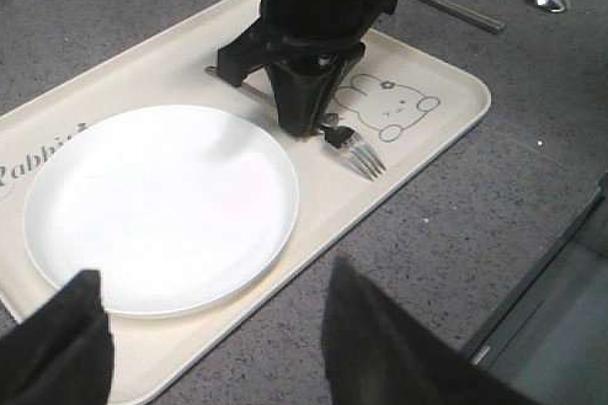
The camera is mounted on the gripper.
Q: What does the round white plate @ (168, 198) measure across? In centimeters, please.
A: 18.0 cm
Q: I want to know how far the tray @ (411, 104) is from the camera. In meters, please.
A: 0.476 m
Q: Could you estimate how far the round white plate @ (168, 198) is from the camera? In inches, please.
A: 16.5 in
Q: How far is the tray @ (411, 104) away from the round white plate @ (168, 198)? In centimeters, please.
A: 20.8 cm
